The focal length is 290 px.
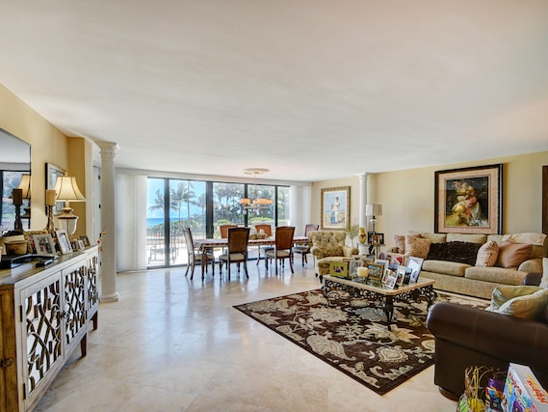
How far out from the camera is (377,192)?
7.29 m

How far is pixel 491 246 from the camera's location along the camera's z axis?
4.64 m

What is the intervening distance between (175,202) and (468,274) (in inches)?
242

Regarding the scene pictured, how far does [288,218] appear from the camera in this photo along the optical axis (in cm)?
922

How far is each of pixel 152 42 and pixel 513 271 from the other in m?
5.14

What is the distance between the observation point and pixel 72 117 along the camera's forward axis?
298 centimetres

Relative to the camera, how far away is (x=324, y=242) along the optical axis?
645cm

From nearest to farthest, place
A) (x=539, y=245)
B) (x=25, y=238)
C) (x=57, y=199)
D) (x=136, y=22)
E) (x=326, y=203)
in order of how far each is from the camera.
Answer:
1. (x=136, y=22)
2. (x=25, y=238)
3. (x=57, y=199)
4. (x=539, y=245)
5. (x=326, y=203)

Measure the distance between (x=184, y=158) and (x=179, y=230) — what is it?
100 inches

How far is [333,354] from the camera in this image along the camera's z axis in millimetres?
2652

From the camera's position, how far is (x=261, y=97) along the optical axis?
2.51 m

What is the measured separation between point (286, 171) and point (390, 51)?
5.11 m

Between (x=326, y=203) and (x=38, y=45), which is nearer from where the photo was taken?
(x=38, y=45)

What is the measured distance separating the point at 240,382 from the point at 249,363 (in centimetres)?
29

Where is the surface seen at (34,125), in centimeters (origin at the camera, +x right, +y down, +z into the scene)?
(-229, -76, 277)

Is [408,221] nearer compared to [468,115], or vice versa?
[468,115]

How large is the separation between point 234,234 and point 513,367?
15.4 ft

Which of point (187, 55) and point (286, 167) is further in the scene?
point (286, 167)

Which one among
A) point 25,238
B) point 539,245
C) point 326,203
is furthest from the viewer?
point 326,203

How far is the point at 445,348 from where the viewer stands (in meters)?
2.02

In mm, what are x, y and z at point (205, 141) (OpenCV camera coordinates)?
(-939, -885, 3997)

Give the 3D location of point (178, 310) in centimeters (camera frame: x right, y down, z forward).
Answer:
(-126, 137, 383)

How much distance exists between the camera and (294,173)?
7.23 metres
